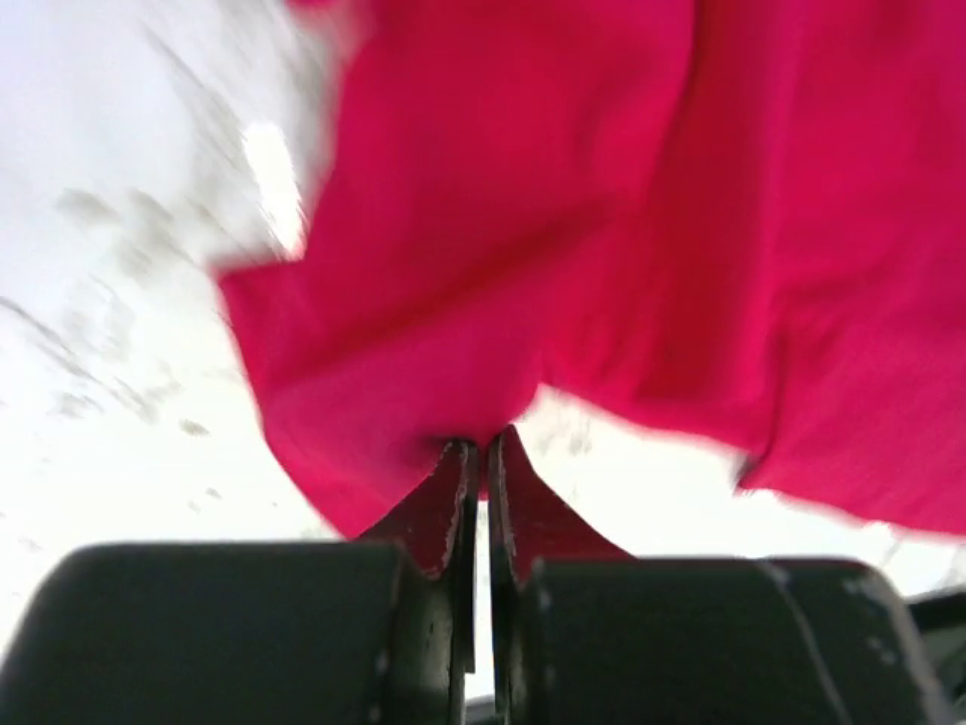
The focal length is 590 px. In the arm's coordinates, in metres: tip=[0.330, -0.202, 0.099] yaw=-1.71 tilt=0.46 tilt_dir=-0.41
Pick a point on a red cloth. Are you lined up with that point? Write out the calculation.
Red cloth: pixel (679, 212)
Going straight down, the gripper lands at: (471, 381)
Gap right in the image ≈ 0.076 m
Gap up in the image ≈ 0.042 m
Image right, in the arm's axes = (cos(yaw), sin(yaw)) = (cos(-1.71), sin(-1.71)) = (-0.139, -0.990)
Image up, in the arm's axes = (-sin(yaw), cos(yaw)) = (0.990, -0.139)
Move = gap right · image right + gap up · image up = 0.076 · (-0.139, -0.990) + 0.042 · (0.990, -0.139) = (0.031, -0.081) m
Target = tip + move = (0.330, -0.202) + (0.031, -0.081) = (0.361, -0.283) m
Distance to move = √(0.031² + (-0.081)²) = 0.087 m
Lined up (within 0.02 m)? 0.087 ≥ 0.02, so no
